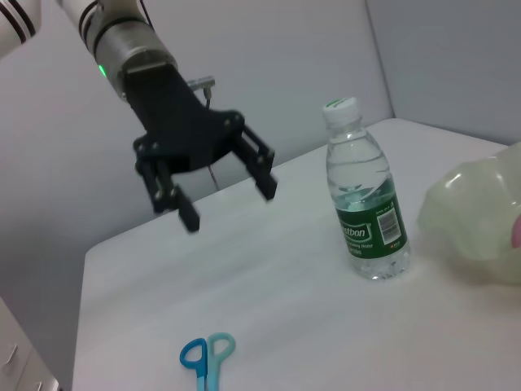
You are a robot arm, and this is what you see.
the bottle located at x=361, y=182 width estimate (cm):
5.8
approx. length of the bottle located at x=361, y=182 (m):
0.182
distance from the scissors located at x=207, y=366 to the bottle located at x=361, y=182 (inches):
8.6
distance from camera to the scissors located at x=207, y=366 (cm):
45.4
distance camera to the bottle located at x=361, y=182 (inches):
17.7
